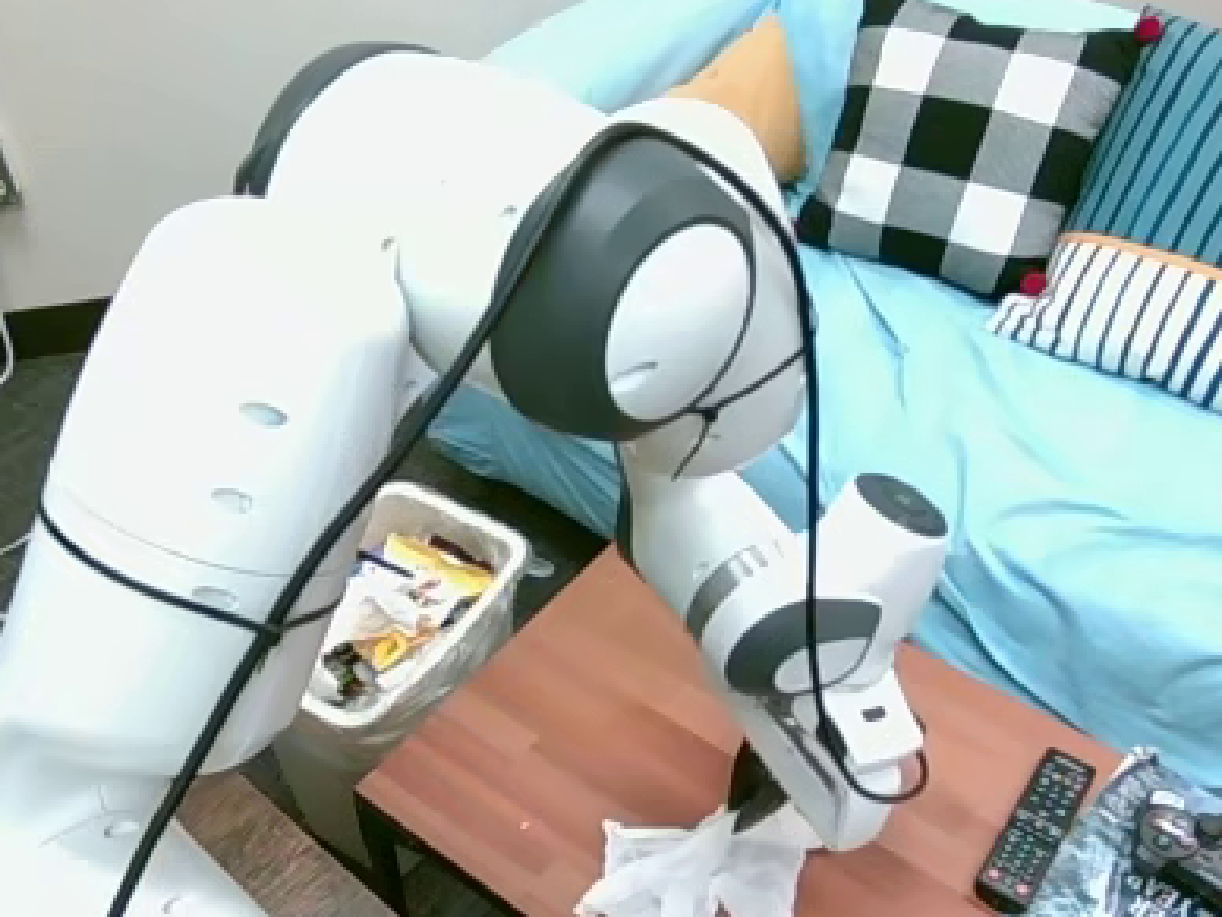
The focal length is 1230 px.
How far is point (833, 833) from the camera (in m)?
0.88
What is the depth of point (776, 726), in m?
0.92
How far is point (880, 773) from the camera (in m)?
0.85
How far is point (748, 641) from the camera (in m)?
0.75
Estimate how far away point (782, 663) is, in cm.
75.2
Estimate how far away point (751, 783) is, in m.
0.98
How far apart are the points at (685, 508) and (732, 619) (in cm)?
8.5
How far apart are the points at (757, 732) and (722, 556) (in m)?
0.22
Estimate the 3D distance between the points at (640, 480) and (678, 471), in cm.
15.8
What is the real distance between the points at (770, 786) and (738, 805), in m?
0.05
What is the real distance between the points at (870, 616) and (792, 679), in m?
0.06
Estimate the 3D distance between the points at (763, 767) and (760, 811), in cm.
3.5
